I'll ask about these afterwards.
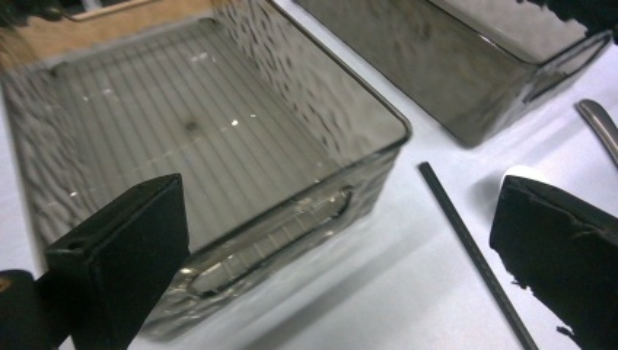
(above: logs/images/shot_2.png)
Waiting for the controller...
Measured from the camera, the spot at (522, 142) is 25 cm away.
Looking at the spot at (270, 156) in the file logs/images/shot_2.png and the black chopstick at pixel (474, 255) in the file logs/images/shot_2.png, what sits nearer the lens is the black chopstick at pixel (474, 255) in the file logs/images/shot_2.png.
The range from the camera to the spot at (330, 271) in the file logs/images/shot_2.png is 19 cm.
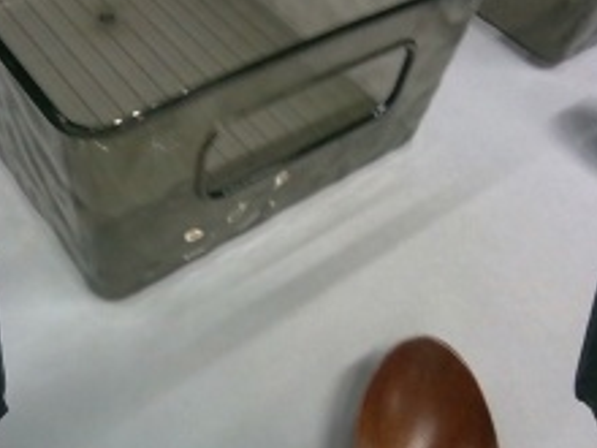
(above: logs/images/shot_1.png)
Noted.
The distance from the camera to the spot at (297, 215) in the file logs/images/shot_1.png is 22 cm.
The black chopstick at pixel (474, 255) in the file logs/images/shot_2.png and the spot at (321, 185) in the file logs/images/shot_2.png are 12 cm apart.
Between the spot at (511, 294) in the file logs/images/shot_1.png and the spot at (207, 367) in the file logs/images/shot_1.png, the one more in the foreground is the spot at (207, 367) in the file logs/images/shot_1.png.
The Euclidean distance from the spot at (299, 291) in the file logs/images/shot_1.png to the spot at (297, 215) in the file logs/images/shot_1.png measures 3 cm.
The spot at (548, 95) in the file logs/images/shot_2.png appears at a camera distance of 25 cm.
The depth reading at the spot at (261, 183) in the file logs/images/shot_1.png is 19 cm.
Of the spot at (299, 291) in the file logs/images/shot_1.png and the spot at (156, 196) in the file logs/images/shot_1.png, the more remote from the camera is the spot at (299, 291) in the file logs/images/shot_1.png.
